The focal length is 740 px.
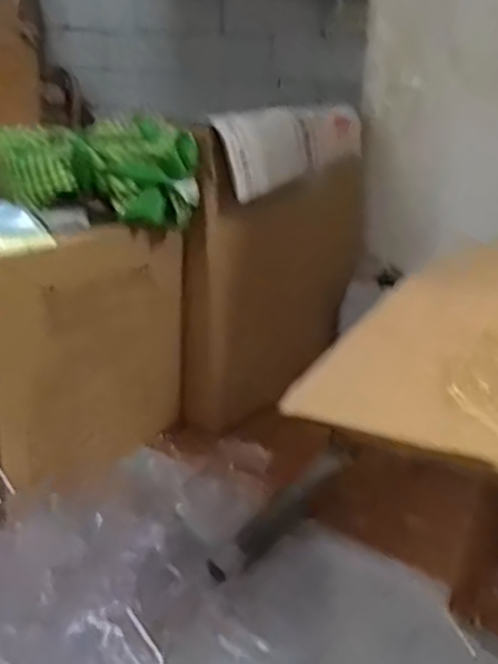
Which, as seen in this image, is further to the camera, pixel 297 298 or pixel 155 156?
pixel 297 298

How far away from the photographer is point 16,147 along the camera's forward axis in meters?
0.799

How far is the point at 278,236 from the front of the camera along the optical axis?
0.902 metres

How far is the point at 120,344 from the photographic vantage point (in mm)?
795

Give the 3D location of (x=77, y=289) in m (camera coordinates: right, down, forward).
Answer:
(-0.169, -0.042, 0.730)

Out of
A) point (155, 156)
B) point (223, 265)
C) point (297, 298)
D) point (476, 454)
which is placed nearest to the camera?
point (476, 454)

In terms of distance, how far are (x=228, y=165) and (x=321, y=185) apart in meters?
0.165

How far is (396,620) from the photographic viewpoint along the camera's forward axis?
61.3cm

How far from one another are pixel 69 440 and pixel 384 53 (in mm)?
675

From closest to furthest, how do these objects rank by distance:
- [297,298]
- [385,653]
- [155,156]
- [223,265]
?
[385,653], [155,156], [223,265], [297,298]

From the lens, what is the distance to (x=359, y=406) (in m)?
0.507

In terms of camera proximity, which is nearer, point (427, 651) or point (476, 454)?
point (476, 454)

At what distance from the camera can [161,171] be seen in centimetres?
79.2

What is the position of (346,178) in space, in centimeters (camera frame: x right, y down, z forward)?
(13.0, -20.5, 97.7)

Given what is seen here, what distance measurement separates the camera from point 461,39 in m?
0.972

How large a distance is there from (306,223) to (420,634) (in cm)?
50.6

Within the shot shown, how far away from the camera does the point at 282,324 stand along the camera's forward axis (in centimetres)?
95.7

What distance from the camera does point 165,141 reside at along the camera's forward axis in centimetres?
79.7

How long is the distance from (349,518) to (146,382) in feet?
0.877

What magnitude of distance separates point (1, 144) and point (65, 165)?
0.250 ft

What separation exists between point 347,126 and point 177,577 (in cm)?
64.3

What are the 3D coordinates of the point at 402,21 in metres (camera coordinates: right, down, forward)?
(0.212, -0.427, 0.997)

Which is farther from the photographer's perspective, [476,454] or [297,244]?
[297,244]
